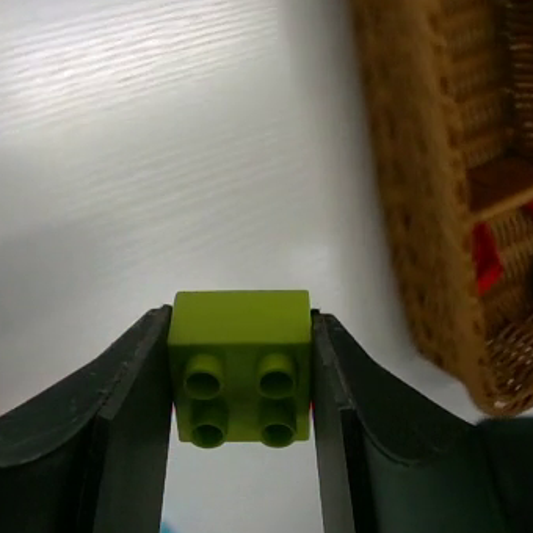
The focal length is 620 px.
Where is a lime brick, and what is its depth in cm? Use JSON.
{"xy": [240, 364], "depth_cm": 13.3}
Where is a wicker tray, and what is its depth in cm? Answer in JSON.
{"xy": [391, 105], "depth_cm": 31.3}
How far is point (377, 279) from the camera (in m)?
0.360
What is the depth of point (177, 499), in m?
0.329
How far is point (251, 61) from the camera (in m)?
0.296
